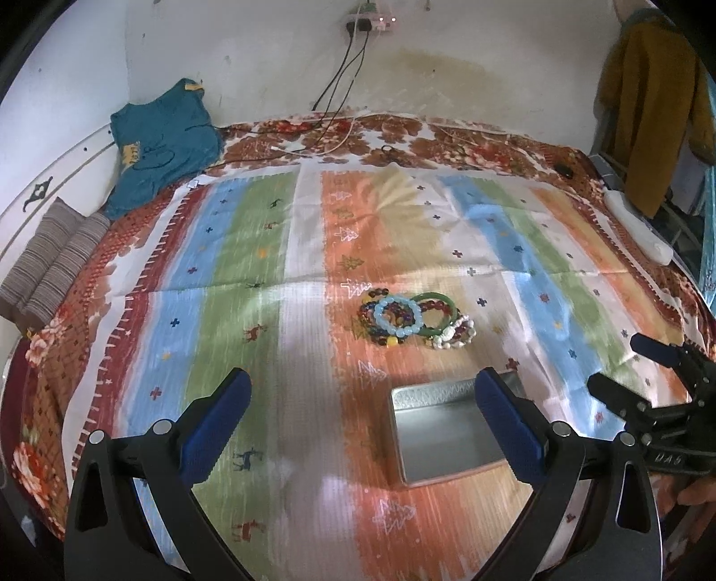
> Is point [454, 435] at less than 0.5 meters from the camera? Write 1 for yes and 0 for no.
1
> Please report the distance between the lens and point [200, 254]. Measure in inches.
roughly 16.8 inches
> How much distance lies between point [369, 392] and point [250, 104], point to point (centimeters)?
roughly 104.6 centimeters
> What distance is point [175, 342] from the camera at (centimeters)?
roughly 30.9 centimeters
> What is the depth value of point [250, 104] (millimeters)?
roughly 783 millimeters
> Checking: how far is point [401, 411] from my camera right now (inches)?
roughly 10.8 inches
